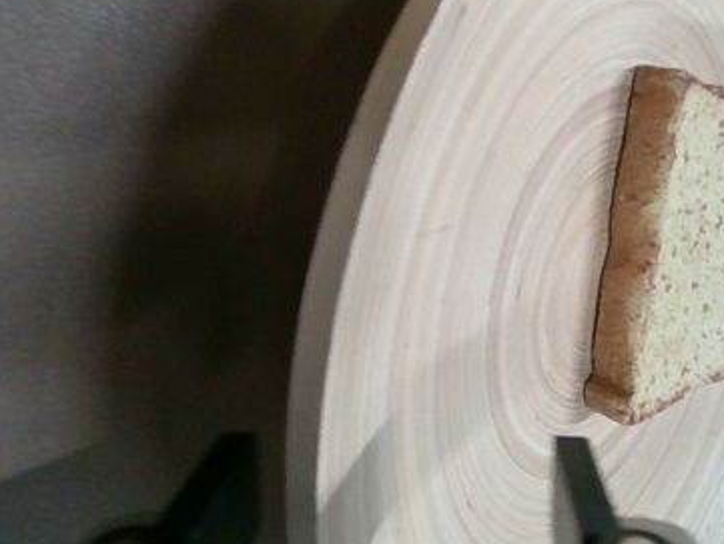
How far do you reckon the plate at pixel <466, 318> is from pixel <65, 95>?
around 0.107 m
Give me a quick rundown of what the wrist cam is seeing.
A slice of bread sits on a pale, round wooden board with a ring-like grain, and it's cut off by the right edge of the frame. To the left of the board is a dark grey-brown surface in shadow. Blurry dark gripper fingers show at the bottom.
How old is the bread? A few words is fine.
Can't tell from the photo.
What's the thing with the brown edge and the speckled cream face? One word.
Bread
